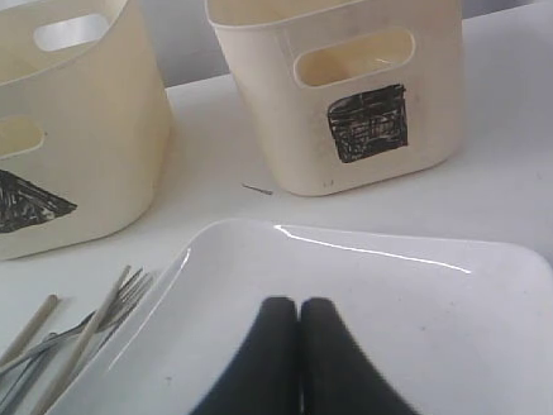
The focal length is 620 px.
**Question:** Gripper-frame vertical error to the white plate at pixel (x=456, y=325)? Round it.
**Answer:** Go 10 centimetres down.

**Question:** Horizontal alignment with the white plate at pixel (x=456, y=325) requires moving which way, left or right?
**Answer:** Right, as far as I can tell.

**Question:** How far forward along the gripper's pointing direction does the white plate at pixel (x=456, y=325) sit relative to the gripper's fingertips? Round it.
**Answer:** 15 centimetres.

